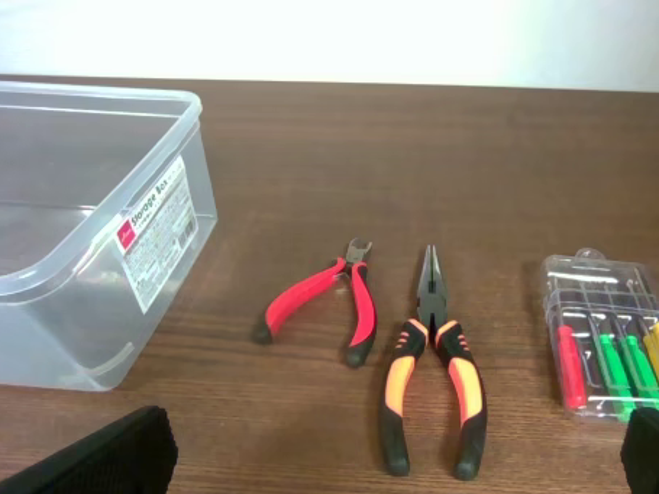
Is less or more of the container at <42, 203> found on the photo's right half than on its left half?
Less.
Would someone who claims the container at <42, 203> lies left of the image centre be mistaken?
No.
